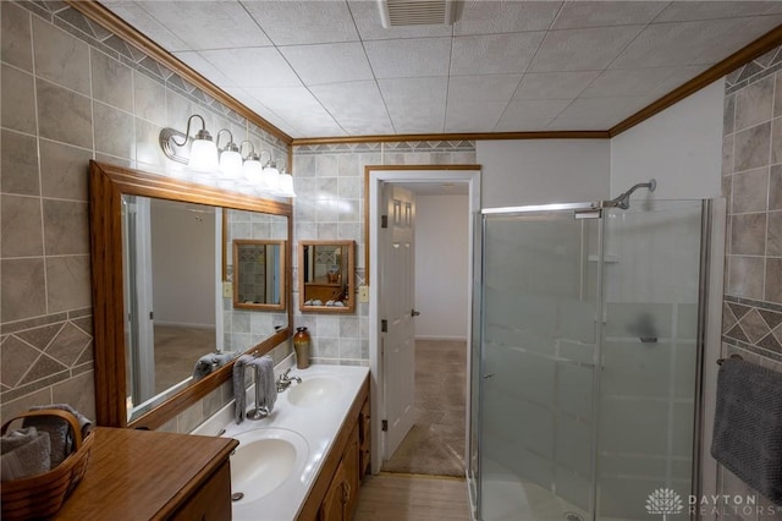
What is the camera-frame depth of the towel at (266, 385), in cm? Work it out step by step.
Edge pixels: (264, 355), (267, 415)
True size across the view ~ 29.7 cm
Size in the image = sqrt((267 - 264)**2 + (415 - 355)**2) = 60 px
Focal length ~ 350 px
Depth = focal length * true size / size in the image = 350 * 29.7 / 60 = 173.2 cm
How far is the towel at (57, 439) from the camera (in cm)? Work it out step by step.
Edge pixels: (29, 408), (72, 451)
True size across the view ~ 11.9 cm
Size in the image = sqrt((72 - 29)**2 + (451 - 408)**2) = 61 px
Depth = focal length * true size / size in the image = 350 * 11.9 / 61 = 68.3 cm
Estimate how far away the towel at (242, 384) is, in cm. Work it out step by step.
Edge pixels: (245, 354), (236, 423)
True size across the view ~ 33.2 cm
Size in the image = sqrt((245 - 236)**2 + (423 - 354)**2) = 70 px
Depth = focal length * true size / size in the image = 350 * 33.2 / 70 = 166.0 cm
